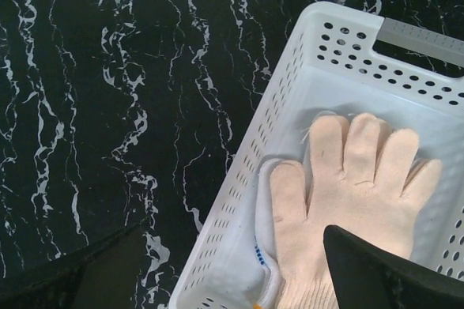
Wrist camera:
[request] how much left or right till im lined up with the cream glove at pixel x=343, y=190
[reply] 0.100 meters to the right
[request] How far should the end effector advance along its axis to be level with the cream glove at pixel x=343, y=190?
[reply] 0.104 meters
